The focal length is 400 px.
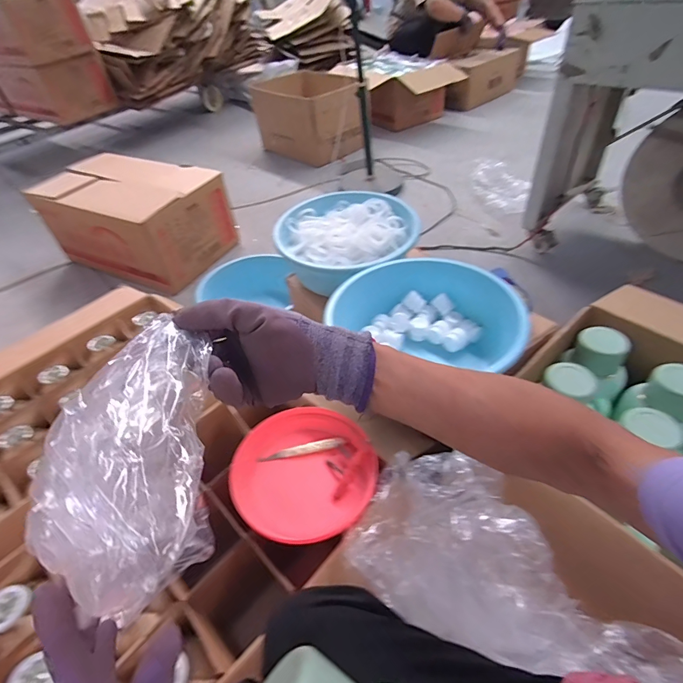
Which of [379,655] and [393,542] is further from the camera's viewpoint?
[393,542]

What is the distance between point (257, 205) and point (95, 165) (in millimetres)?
696

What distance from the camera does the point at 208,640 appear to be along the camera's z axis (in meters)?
0.545

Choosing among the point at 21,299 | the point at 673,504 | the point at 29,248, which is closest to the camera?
the point at 673,504

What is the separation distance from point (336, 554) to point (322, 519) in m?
0.063

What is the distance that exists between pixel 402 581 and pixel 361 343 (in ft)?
1.456

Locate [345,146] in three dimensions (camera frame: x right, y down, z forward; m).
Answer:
(0.022, -1.067, 2.179)

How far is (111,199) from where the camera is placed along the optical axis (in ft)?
4.555

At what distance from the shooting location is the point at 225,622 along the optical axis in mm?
698

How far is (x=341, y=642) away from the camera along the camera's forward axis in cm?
35.1

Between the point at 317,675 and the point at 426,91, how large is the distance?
2689mm

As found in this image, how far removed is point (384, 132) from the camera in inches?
97.39

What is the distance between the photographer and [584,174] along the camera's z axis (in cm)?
169.0

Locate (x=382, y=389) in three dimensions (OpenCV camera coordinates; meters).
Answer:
(0.032, 0.037, 0.307)

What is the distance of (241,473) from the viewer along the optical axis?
0.651m

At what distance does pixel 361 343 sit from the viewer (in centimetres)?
30.8

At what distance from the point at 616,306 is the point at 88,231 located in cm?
166.4

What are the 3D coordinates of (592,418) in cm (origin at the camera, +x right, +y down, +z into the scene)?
(18.6, 5.7, 29.6)

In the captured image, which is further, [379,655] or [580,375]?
[580,375]

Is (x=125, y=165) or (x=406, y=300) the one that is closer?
(x=406, y=300)

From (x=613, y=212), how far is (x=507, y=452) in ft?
5.713

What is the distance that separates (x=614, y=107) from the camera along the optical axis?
4.348 feet

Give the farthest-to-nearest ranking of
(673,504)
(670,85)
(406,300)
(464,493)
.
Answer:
(670,85)
(406,300)
(464,493)
(673,504)
